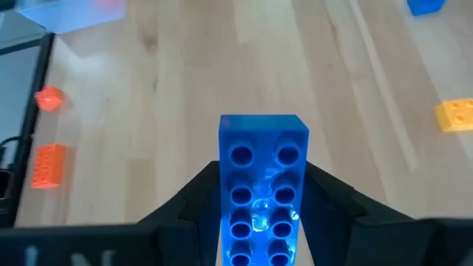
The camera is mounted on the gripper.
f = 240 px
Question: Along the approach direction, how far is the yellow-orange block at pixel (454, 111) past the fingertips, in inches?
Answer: 6.3 in

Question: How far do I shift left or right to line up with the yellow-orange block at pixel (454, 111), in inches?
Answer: 9.3 in to the right

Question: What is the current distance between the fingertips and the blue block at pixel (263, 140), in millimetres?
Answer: 28 mm

